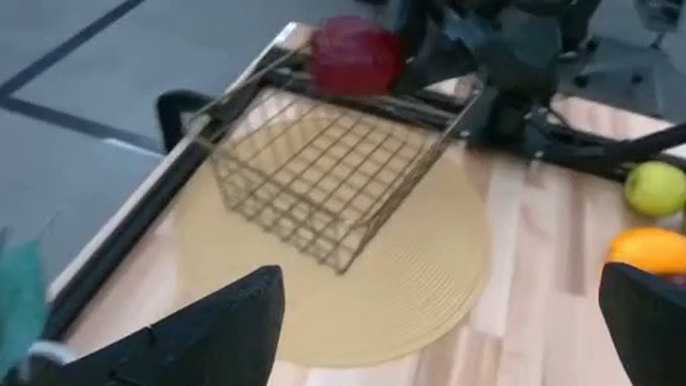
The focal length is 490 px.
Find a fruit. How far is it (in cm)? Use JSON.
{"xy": [656, 184], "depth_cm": 62.3}
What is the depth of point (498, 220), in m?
0.622
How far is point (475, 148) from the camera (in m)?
0.711
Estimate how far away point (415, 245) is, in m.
0.576
